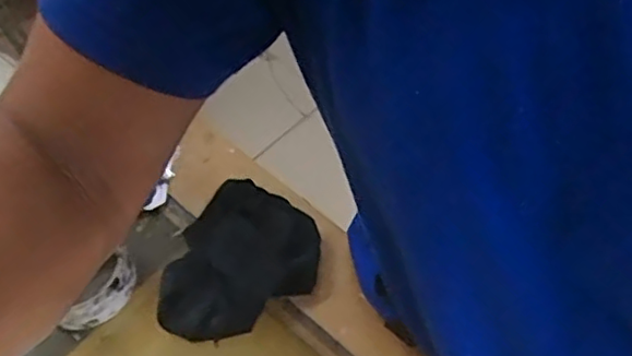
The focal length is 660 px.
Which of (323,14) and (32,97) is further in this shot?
(32,97)

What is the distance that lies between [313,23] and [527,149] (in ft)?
0.33

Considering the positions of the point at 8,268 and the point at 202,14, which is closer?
the point at 8,268

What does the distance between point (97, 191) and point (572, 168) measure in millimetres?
195

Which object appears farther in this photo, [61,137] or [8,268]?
[61,137]

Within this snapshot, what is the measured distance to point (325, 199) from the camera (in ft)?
2.45

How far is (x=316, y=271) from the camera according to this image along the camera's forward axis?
0.56 meters

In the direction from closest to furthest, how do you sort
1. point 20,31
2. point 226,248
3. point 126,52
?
point 126,52 < point 226,248 < point 20,31

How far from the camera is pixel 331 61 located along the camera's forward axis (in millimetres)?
266

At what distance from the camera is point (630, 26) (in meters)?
0.17

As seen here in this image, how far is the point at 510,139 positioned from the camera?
0.725 feet

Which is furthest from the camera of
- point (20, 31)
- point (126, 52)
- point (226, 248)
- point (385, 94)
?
point (20, 31)

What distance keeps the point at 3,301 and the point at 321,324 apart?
329 mm

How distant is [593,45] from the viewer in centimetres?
18.3

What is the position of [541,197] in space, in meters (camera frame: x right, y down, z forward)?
(0.081, 0.007, 0.234)

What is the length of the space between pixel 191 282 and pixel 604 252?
368mm

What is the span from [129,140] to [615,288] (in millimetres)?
207

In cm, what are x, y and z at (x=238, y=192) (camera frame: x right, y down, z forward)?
(-6.6, 1.3, 57.2)

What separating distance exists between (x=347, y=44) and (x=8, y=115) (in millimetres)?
149

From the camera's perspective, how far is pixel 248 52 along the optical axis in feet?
0.99

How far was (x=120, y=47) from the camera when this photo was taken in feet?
0.89

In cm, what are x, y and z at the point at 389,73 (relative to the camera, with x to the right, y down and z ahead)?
(2.6, -3.8, 23.6)

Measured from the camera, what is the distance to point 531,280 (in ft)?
0.91
